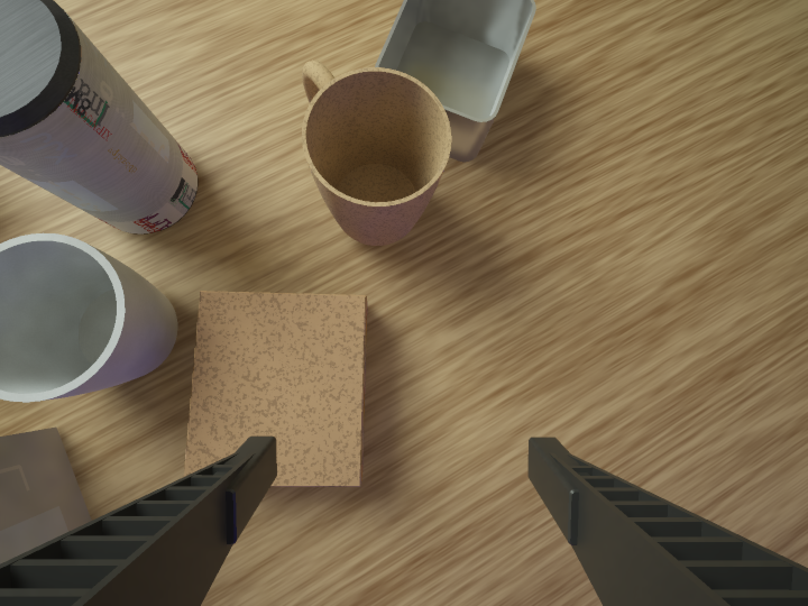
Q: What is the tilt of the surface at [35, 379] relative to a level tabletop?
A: 85°
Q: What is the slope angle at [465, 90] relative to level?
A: 0°
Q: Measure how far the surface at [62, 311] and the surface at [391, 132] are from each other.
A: 216mm
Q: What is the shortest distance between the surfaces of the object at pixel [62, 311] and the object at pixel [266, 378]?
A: 20mm
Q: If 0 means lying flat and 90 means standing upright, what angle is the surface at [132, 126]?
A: 90°
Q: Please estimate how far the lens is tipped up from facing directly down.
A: 10°
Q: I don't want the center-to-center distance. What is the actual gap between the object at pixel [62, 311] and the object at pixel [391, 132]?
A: 101mm
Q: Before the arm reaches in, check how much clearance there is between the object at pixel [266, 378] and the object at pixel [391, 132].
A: 35mm
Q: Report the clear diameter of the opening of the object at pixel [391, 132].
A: 66mm
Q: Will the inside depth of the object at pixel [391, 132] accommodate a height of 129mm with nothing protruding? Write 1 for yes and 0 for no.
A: 0
